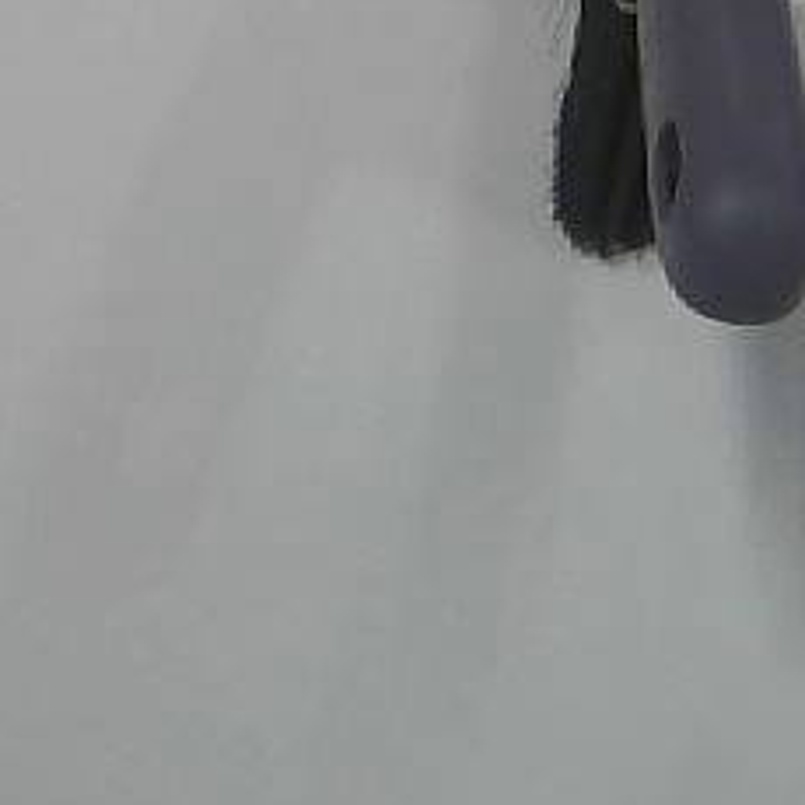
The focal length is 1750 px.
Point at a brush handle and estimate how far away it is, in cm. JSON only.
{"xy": [726, 103], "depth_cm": 30.3}
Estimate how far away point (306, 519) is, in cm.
42.7
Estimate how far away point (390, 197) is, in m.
0.489
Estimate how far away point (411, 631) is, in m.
0.410
